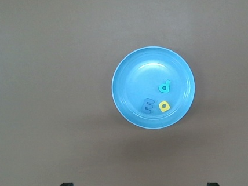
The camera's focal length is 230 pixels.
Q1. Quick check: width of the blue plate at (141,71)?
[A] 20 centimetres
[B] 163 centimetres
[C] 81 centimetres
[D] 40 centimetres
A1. A

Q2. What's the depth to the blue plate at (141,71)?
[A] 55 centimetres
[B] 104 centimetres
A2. A

